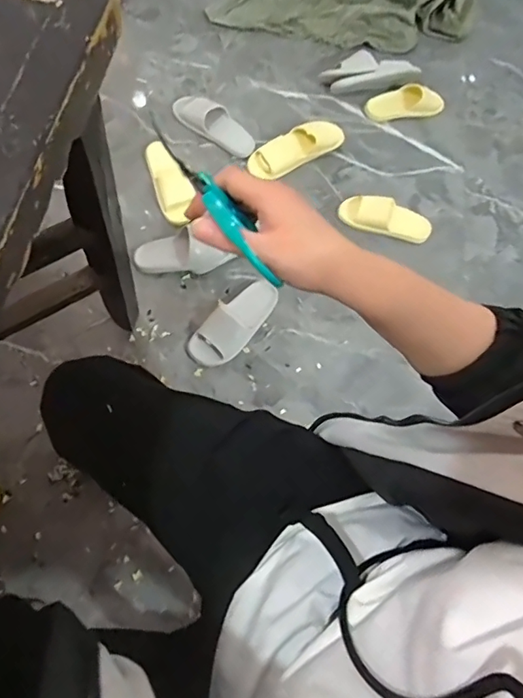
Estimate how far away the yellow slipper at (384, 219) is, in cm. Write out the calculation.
Edges: (338, 206), (431, 229)
True size across the view ≈ 26.6 cm
Size in pixels = √((431 − 338)² + (229 − 206)²) = 96 px
Focal length ≈ 480 px
Depth = focal length × true size ÷ size in pixels = 480 × 26.6 ÷ 96 = 133.0 cm
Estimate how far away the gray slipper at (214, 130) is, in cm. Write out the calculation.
Edges: (177, 99), (255, 148)
True size across the view ≈ 26.7 cm
Size in pixels = √((255 − 177)² + (148 − 99)²) = 92 px
Depth = focal length × true size ÷ size in pixels = 480 × 26.7 ÷ 92 = 139.3 cm
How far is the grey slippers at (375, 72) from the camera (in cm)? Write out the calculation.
Edges: (319, 76), (421, 69)
True size across the view ≈ 30.3 cm
Size in pixels = √((421 − 319)² + (76 − 69)²) = 102 px
Depth = focal length × true size ÷ size in pixels = 480 × 30.3 ÷ 102 = 142.6 cm
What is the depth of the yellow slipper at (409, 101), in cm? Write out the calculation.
Edges: (364, 107), (442, 98)
True size across the view ≈ 24.1 cm
Size in pixels = √((442 − 364)² + (107 − 98)²) = 79 px
Depth = focal length × true size ÷ size in pixels = 480 × 24.1 ÷ 79 = 146.4 cm
